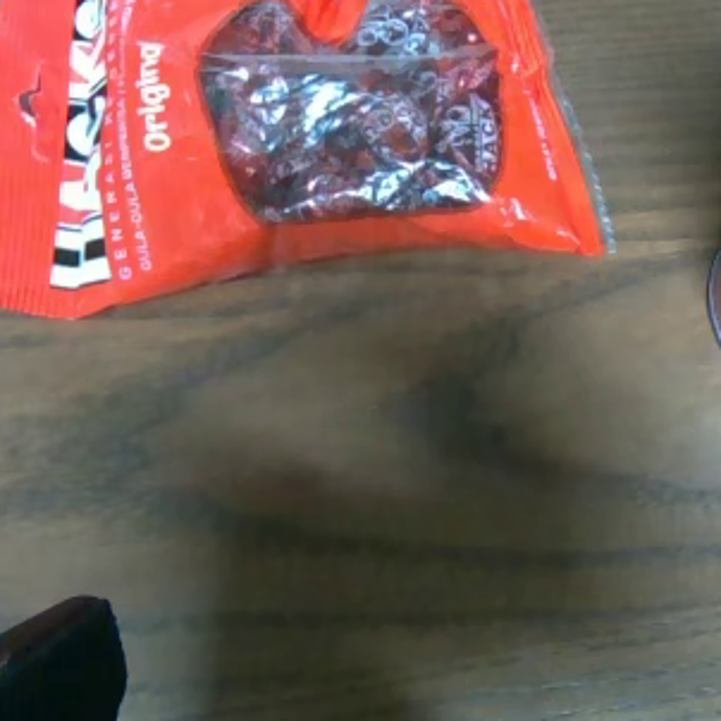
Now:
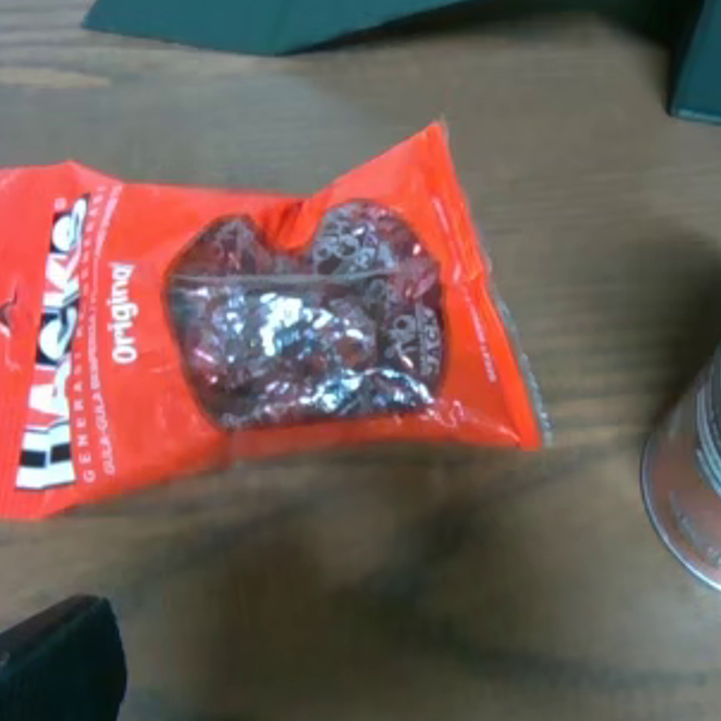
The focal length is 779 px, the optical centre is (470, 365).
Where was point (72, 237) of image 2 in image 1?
[96, 21]
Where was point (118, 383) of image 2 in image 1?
[151, 172]
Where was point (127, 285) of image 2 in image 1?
[157, 65]
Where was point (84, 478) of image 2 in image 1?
[120, 275]
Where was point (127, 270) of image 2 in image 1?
[156, 49]
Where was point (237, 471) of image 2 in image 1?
[279, 275]
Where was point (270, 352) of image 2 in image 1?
[313, 140]
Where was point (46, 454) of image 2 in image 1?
[80, 253]
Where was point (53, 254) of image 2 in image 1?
[77, 41]
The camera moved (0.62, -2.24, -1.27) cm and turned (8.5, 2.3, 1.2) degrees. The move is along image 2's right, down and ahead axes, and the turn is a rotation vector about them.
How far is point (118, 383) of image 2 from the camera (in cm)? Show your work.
In image 1: (151, 172)
Lens distortion: small
Corrected for the turn = (151, 172) rotated by (-8.5, -2.3, -1.2) degrees = (119, 296)
Disparity in y = 296 - 383 = -87 px
Pixels from centre = 296 - 365 = -69 px
Depth = (focal length * move down - pixels from centre * move ahead) / disparity = (779 * (-2.24) - (-69) * (-1.27)) / (-87) = (-1744.96 - 87.63) / (-87) = -1832.59 / (-87) = 21.1 cm
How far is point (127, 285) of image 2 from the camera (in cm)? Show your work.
In image 1: (157, 65)
Lens distortion: small
Corrected for the turn = (157, 65) rotated by (-8.5, -2.3, -1.2) degrees = (130, 194)
Disparity in y = 194 - 285 = -91 px
Pixels from centre = 194 - 365 = -171 px
Depth = (focal length * move down - pixels from centre * move ahead) / disparity = (779 * (-2.24) - (-171) * (-1.27)) / (-91) = (-1744.96 - 217.17) / (-91) = -1962.13 / (-91) = 21.6 cm
